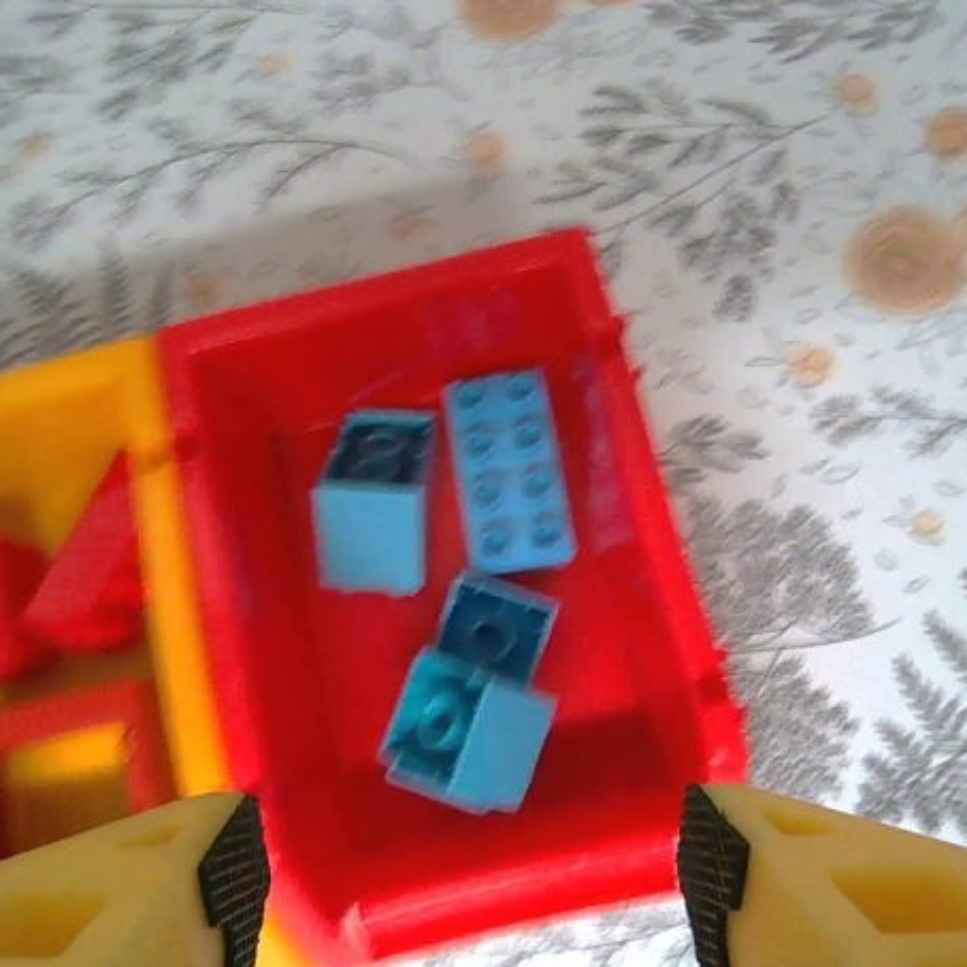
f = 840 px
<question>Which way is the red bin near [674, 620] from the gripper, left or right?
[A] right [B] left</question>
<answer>[A]</answer>
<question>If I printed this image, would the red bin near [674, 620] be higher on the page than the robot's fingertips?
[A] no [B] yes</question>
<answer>[B]</answer>
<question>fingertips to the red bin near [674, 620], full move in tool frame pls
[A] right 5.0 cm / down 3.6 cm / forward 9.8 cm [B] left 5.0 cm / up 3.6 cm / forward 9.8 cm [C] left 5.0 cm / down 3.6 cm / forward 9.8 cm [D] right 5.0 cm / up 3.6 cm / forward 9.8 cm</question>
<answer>[A]</answer>
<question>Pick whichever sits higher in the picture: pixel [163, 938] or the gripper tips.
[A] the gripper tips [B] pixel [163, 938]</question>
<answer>[A]</answer>
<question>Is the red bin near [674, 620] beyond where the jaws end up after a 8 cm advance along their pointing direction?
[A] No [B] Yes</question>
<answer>[B]</answer>
